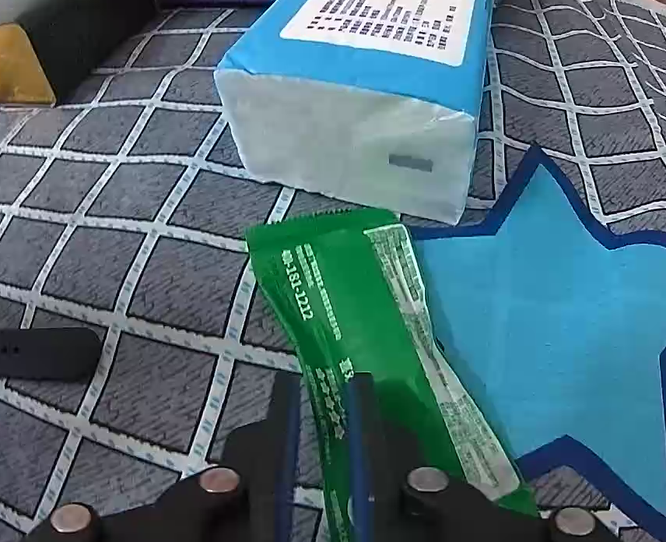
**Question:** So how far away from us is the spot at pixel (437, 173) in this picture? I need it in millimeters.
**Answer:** 155 millimeters

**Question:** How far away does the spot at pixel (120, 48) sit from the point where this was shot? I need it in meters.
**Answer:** 0.264 meters

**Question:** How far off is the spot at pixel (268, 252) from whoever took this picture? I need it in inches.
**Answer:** 6.3 inches

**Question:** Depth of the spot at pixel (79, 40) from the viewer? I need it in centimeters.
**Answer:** 22.9 centimeters

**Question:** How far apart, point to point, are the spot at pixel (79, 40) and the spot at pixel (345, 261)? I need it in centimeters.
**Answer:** 21.5 centimeters

